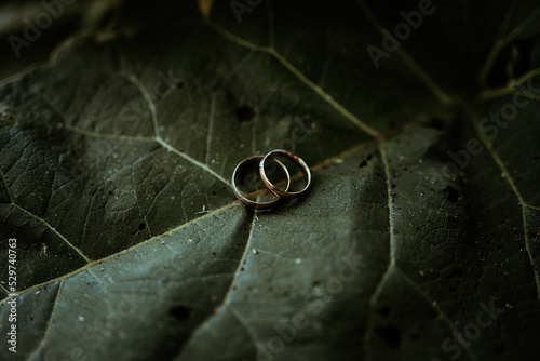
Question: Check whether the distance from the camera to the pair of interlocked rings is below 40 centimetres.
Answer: yes

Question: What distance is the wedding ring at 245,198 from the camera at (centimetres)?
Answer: 20.5 centimetres

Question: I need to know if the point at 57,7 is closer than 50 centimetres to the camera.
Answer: yes

